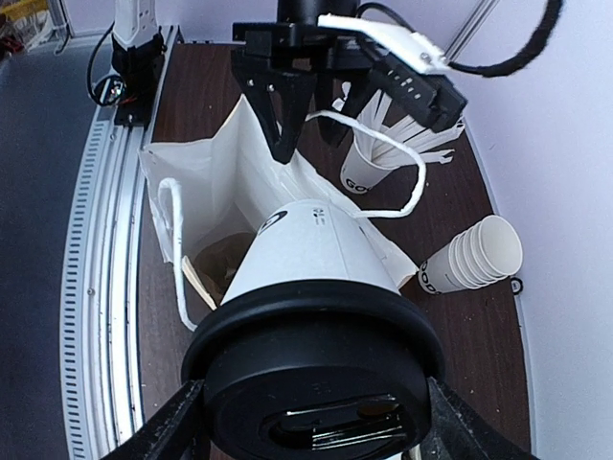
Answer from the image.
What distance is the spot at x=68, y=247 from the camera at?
40.9 centimetres
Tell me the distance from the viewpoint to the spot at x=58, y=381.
33.5 centimetres
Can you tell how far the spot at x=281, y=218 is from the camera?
15.9 centimetres
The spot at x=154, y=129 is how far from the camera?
51.9 centimetres
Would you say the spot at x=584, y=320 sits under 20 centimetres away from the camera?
nope
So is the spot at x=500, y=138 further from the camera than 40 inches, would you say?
nope
